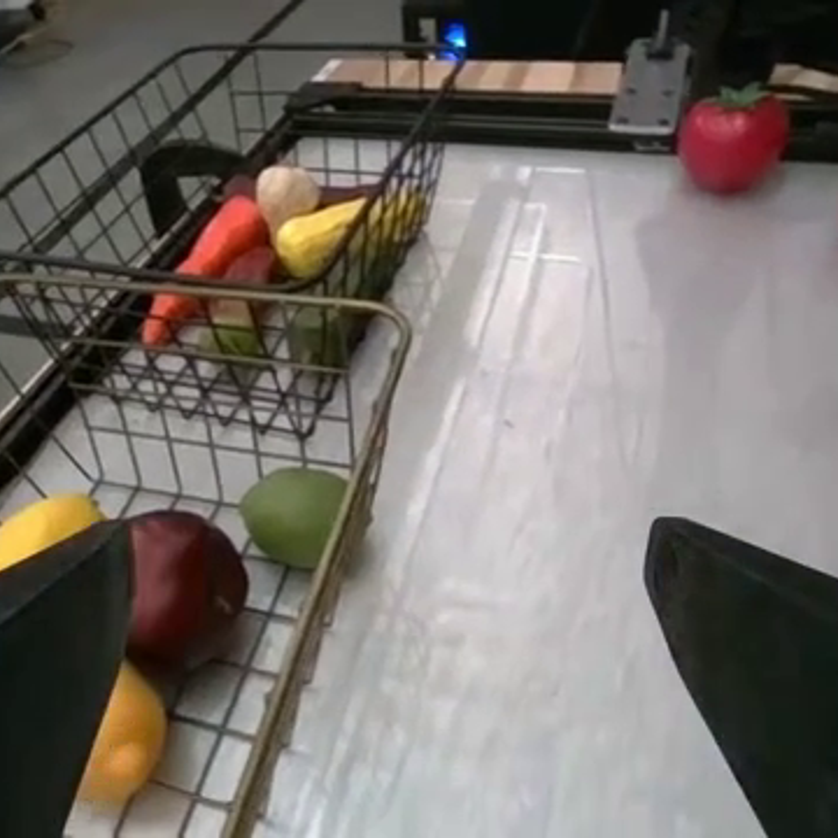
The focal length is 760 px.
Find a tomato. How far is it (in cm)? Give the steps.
Pixel: (732, 136)
Endpoints: (721, 94), (752, 187)
Size in the image = √((752 − 721)² + (187 − 94)²) = 98 px
True size ≈ 6.9 cm
Depth = focal length × true size / size in the image = 760 × 6.9 / 98 = 53.5 cm
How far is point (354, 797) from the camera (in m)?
0.29
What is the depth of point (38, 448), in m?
0.45
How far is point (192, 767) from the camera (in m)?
0.31
